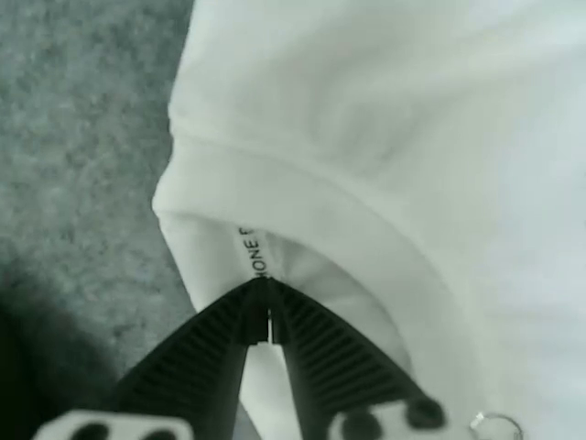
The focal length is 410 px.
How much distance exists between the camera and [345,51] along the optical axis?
12.3 centimetres

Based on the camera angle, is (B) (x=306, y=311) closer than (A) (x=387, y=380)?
No

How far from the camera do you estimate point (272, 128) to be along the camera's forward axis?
0.426ft

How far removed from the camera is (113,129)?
0.115 m

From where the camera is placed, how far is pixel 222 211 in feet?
0.444

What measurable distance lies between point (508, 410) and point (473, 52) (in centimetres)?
12.3

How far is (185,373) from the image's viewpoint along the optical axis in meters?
0.107

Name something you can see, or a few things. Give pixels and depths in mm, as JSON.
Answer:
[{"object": "neckband", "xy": [301, 197], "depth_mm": 136}]

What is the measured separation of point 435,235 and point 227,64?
0.085 meters

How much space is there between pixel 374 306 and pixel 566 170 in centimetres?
7.1

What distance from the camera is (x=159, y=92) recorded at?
112 mm

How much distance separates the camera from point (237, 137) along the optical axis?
130 millimetres

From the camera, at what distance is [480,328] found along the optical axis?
0.144 m

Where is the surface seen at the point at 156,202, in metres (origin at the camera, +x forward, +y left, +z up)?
(0.121, 0.039, 0.005)

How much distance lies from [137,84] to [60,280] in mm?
64

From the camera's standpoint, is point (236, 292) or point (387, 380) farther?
point (236, 292)

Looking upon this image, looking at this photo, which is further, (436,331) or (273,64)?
(436,331)

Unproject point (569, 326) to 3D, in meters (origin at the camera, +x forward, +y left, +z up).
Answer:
(0.138, -0.093, -0.035)
